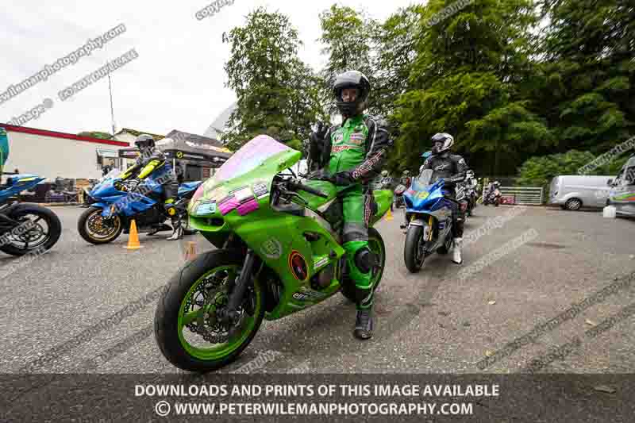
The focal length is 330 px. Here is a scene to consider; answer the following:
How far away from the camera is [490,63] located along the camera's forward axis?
2067cm

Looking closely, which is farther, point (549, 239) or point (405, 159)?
point (405, 159)

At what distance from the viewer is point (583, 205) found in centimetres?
1590

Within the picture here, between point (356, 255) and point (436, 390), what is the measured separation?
1070 millimetres

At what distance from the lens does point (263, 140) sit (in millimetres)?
2418

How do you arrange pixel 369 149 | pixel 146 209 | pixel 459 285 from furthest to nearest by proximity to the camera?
pixel 146 209 > pixel 459 285 > pixel 369 149

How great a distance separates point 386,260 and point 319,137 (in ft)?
9.16

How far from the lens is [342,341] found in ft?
8.28

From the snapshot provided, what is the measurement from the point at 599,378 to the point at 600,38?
89.5ft

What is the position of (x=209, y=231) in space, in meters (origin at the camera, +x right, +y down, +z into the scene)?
(-0.66, 0.12, 2.00)

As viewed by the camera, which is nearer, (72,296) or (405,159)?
(72,296)

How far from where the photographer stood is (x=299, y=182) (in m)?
2.38

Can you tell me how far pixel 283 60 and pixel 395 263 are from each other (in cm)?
2469

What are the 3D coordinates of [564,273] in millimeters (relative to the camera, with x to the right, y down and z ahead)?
(3306, 828, 4371)

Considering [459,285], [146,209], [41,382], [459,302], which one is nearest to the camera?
[41,382]

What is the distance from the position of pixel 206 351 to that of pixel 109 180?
581 centimetres

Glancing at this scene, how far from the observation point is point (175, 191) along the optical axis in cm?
705

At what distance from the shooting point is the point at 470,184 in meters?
9.24

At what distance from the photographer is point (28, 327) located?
272 cm

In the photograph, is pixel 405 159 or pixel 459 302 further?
pixel 405 159

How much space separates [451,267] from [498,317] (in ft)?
6.42

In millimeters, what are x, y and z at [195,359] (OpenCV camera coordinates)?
(-720, 877, 1931)

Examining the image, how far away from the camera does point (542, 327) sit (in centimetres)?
275
